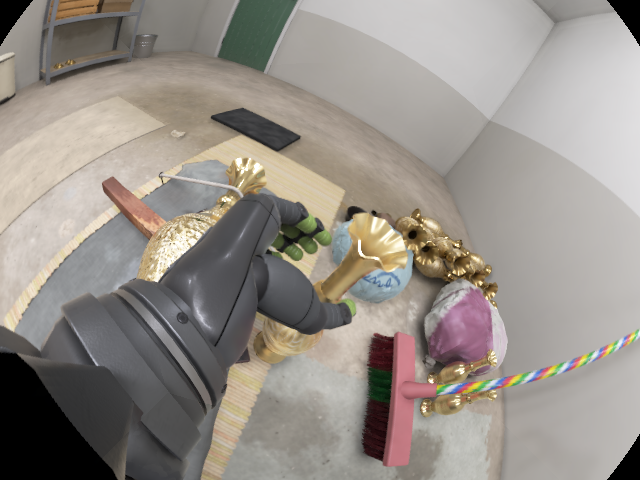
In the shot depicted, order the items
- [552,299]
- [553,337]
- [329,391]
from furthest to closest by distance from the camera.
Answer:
[552,299] → [553,337] → [329,391]

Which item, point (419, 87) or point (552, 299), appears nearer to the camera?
point (552, 299)

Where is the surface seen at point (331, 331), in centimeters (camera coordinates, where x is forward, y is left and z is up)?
(48.6, -2.6, -20.9)

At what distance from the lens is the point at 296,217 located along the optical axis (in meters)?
0.171

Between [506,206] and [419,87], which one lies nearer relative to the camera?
[506,206]

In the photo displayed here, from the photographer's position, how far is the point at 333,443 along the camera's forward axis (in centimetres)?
31.1

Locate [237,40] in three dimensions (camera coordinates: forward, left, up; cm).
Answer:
(186.6, 101.3, 244.9)

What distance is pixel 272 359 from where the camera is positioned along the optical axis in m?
0.373

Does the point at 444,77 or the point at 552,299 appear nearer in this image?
the point at 552,299

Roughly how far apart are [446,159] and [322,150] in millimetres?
1799

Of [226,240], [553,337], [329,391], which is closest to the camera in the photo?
[226,240]

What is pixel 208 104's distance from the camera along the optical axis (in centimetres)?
96.9

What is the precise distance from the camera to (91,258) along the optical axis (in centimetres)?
24.8

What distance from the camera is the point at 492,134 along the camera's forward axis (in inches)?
61.88

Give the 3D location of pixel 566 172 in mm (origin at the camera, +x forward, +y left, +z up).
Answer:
(664, -1369, 375)

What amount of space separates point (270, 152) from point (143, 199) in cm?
59.6

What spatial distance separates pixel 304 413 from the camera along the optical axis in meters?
0.338

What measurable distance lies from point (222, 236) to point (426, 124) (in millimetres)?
2557

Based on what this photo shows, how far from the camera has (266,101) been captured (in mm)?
1335

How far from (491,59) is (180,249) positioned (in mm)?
2860

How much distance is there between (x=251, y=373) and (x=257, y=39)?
10.018 feet

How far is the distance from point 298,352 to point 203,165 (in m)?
0.511

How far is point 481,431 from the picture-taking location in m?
0.414
